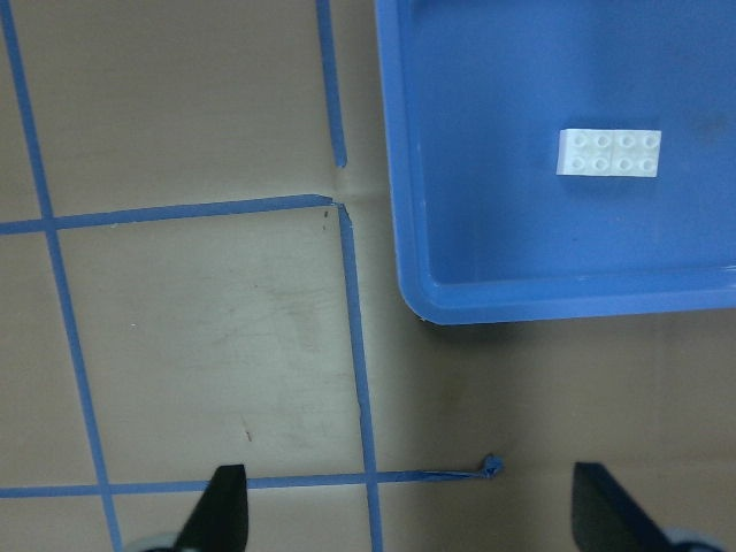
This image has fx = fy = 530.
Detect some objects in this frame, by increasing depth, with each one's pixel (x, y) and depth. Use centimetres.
1. white toy brick: [585, 152]; 37.6 cm
2. blue plastic tray: [478, 94]; 39.1 cm

